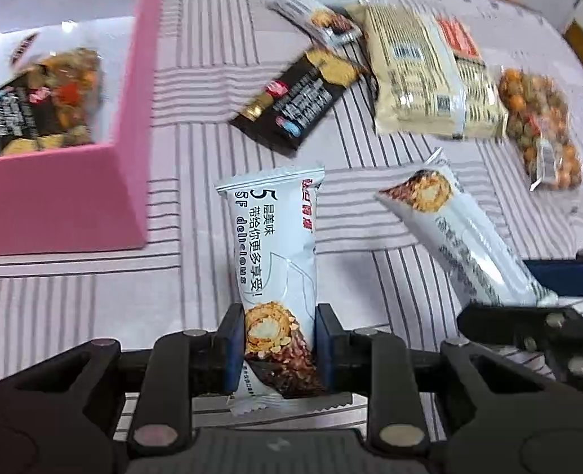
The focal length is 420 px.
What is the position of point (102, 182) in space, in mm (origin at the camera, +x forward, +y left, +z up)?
(199, 96, 27)

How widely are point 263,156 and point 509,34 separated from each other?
0.425m

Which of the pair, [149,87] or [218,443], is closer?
[218,443]

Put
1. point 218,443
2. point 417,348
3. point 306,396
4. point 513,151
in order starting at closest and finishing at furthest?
1. point 218,443
2. point 306,396
3. point 417,348
4. point 513,151

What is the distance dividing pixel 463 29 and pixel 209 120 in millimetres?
300

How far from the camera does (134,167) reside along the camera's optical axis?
237 mm

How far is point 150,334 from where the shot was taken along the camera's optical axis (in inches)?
9.77

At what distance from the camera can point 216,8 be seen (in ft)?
1.347

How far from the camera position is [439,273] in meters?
0.297

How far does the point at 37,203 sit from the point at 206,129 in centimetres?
16.0

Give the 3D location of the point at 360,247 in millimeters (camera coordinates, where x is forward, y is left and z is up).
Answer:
(297, -49, -8)

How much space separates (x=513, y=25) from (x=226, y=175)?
49.9 cm

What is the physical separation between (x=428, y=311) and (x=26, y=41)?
1.400 feet

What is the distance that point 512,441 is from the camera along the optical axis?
5.5 centimetres

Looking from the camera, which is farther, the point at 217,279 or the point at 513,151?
the point at 513,151

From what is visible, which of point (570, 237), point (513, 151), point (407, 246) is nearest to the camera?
point (407, 246)

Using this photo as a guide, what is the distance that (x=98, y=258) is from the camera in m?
0.266

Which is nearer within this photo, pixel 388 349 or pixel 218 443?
pixel 218 443

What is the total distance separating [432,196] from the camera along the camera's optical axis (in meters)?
0.190

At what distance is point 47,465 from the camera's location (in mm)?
48

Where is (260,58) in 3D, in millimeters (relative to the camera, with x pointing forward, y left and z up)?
(375, 29, 169)

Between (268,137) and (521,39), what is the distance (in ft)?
1.413

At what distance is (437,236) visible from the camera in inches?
7.33
